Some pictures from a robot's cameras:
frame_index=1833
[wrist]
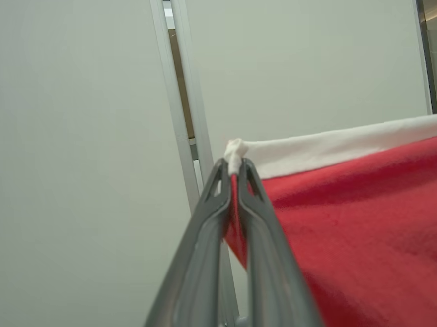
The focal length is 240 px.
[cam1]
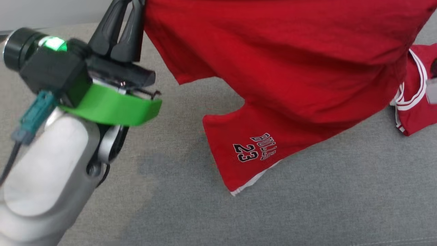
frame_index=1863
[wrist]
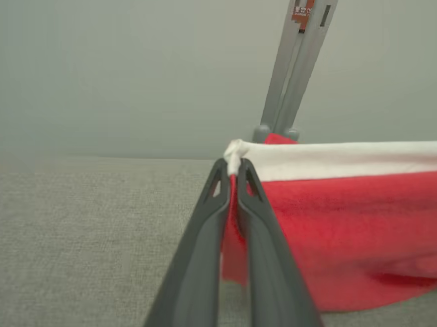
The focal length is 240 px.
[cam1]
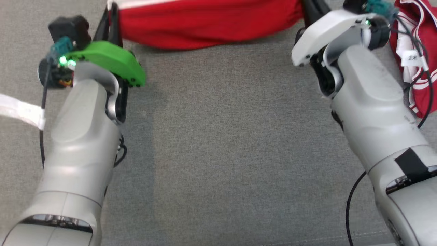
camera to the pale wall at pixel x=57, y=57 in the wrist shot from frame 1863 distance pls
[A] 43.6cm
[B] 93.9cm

[A] 43.6cm

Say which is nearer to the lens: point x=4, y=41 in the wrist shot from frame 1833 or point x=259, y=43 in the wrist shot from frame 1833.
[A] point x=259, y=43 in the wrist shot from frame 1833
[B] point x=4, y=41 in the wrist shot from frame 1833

[B] point x=4, y=41 in the wrist shot from frame 1833

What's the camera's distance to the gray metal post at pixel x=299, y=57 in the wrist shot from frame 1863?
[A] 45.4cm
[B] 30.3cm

[A] 45.4cm

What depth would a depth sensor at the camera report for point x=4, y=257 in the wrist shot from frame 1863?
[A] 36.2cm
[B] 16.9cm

[B] 16.9cm

